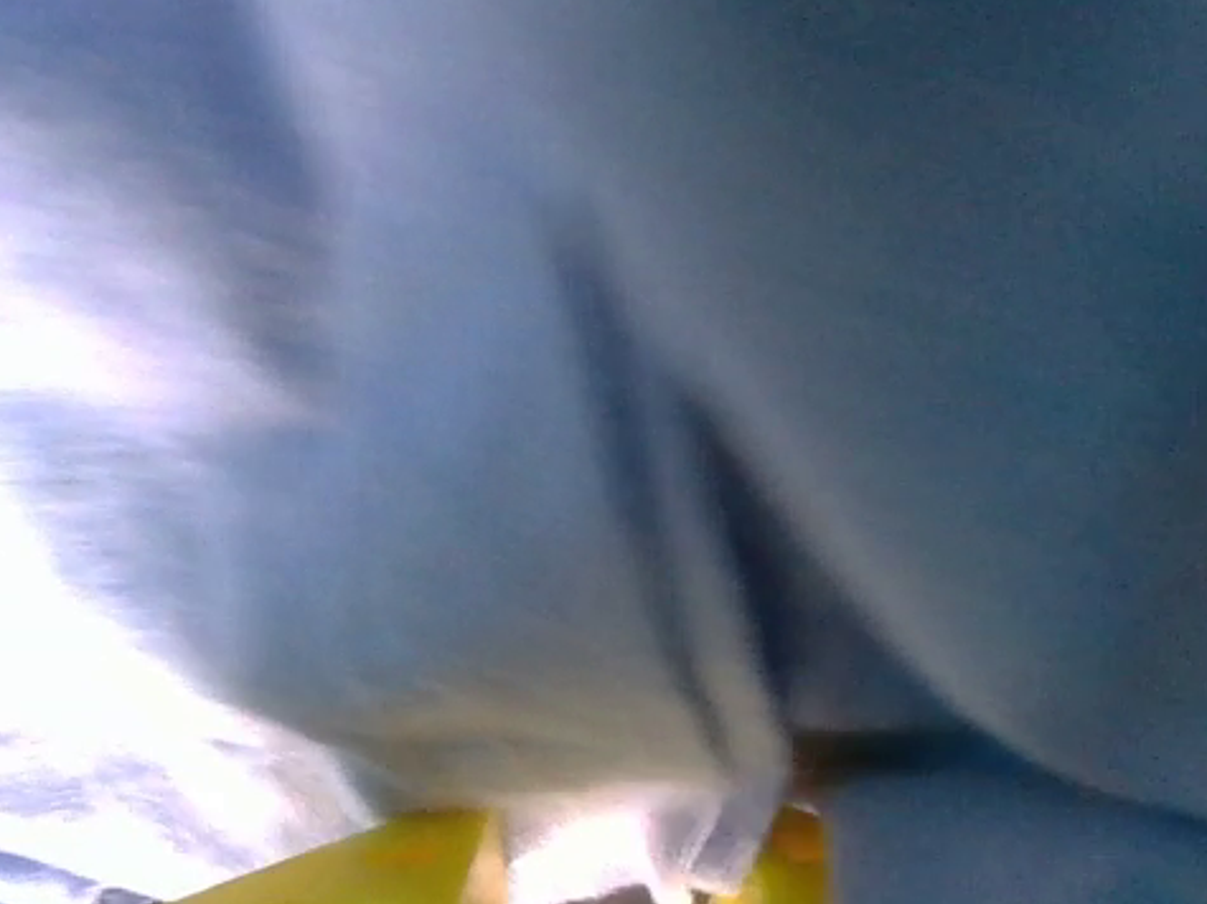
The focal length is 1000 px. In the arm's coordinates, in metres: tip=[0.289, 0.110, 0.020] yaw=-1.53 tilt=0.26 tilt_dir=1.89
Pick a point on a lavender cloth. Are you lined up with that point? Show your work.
Lavender cloth: pixel (603, 874)
Where the gripper would land: (608, 846)
Gap right in the image ≈ 0.000 m
Gap up in the image ≈ -0.001 m
Image right, in the arm's axes = (cos(yaw), sin(yaw)) = (cos(-1.53), sin(-1.53)) = (0.041, -0.999)
Image up, in the arm's axes = (-sin(yaw), cos(yaw)) = (0.999, 0.041)
Move = gap right × image right + gap up × image up = 0.000 × (0.041, -0.999) + (-0.001) × (0.999, 0.041) = (-0.001, 0.000) m
New position = tip + move = (0.289, 0.110) + (-0.001, 0.000) = (0.288, 0.110) m
Length of the move = √((-0.001)² + 0.000²) = 0.001 m
Lined up (within 0.02 m)? 0.001 < 0.02, so yes
